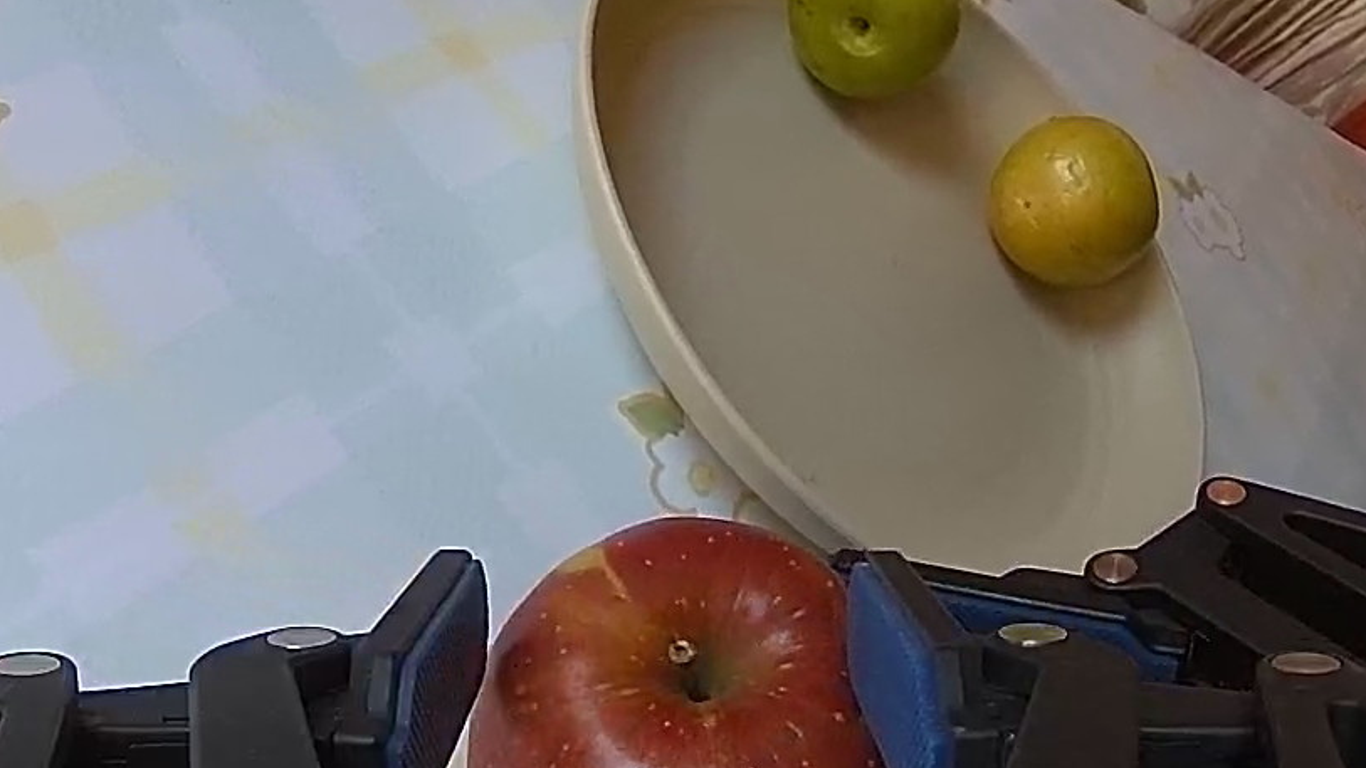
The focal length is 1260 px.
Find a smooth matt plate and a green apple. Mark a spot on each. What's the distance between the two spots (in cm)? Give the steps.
Smooth matt plate: at (809, 274), depth ≈ 27.6 cm
Green apple: at (872, 9), depth ≈ 29.3 cm
Difference in the image plane ≈ 6.6 cm
Depth difference = 29.3 - 27.6 = 1.7 cm
Straight-line distance = sqrt(difference in the image plane^2 + depth difference^2) = sqrt(6.6^2 + 1.7^2) = 6.8 cm
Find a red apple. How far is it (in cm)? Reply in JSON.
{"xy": [667, 745], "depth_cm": 12.5}
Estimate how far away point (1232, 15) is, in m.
0.622
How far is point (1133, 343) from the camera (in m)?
0.324
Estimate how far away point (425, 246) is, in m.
0.223
